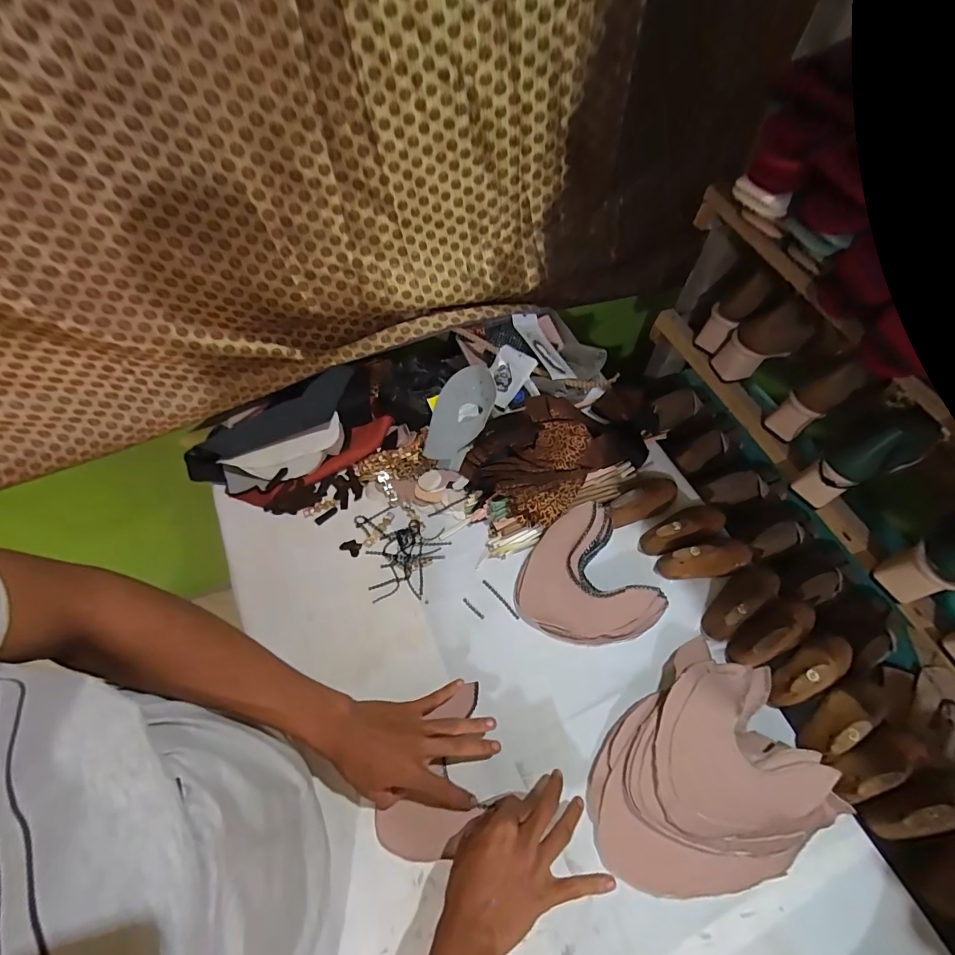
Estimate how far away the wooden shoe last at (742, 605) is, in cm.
60.8
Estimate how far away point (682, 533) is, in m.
0.63
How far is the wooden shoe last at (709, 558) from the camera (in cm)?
63.5
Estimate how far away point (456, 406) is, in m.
0.70
